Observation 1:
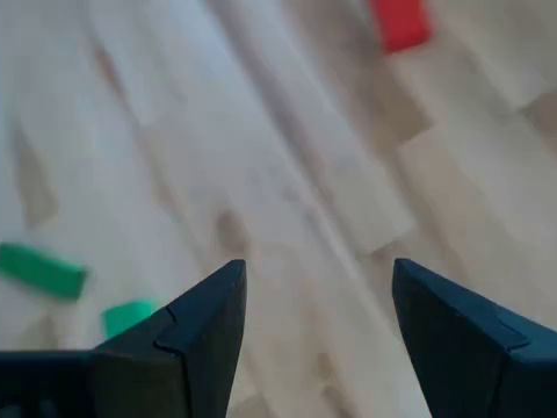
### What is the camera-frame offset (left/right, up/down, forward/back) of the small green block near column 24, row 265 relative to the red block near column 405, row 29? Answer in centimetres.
left by 27.4, down by 15.7, forward by 4.1

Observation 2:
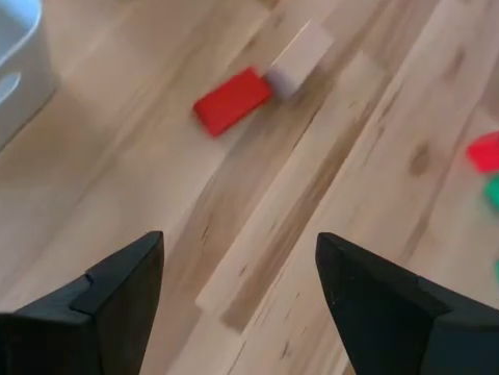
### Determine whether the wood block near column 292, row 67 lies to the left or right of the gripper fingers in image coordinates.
right

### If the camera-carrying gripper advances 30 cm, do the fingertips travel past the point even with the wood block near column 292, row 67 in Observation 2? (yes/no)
yes

